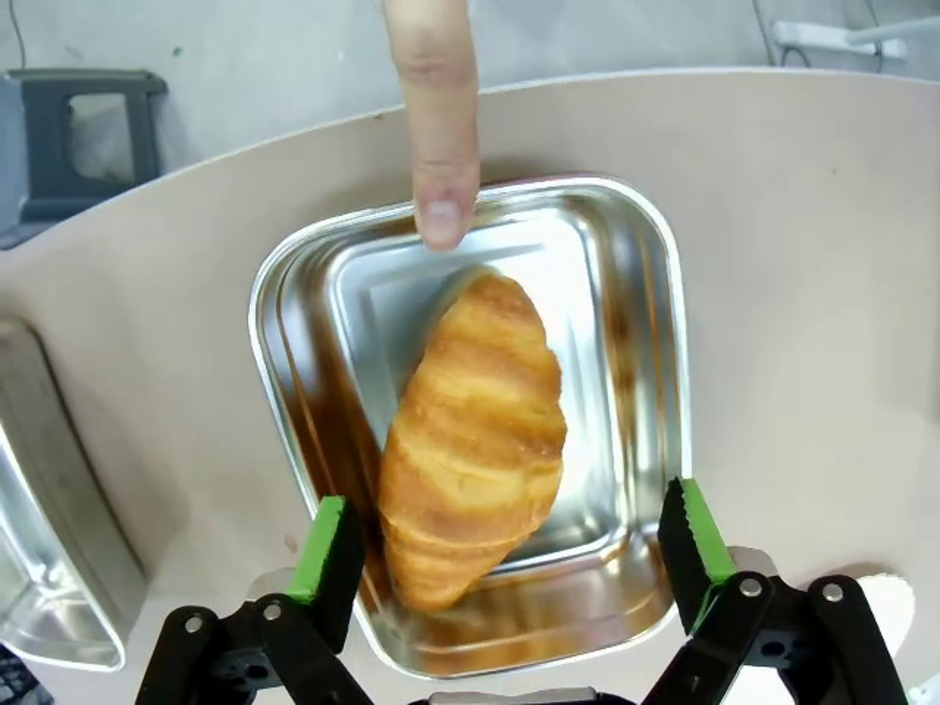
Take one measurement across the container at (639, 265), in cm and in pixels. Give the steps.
Actual size ~ 12.9 cm
Opposite edges: (291, 468), (689, 395)
Size in the image = sqrt((689 - 291)**2 + (468 - 395)**2) = 405 px
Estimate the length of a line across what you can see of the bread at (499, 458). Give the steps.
Actual size ~ 6.3 cm
Opposite edges: (394, 420), (560, 481)
Size in the image = sqrt((560 - 394)**2 + (481 - 420)**2) = 177 px
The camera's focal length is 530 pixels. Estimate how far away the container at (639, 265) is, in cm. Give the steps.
Distance = focal length * actual size / size in the image = 530 * 12.9 / 405 = 16.9 cm
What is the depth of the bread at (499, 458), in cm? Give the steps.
Distance = focal length * actual size / size in the image = 530 * 6.3 / 177 = 18.9 cm
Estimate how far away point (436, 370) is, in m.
0.178
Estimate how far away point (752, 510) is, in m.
0.244
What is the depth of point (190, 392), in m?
0.208
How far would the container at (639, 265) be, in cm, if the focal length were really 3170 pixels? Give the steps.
Distance = focal length * actual size / size in the image = 3170 * 12.9 / 405 = 101.0 cm
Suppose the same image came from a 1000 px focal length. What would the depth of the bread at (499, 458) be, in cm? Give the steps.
Distance = focal length * actual size / size in the image = 1000 * 6.3 / 177 = 35.6 cm
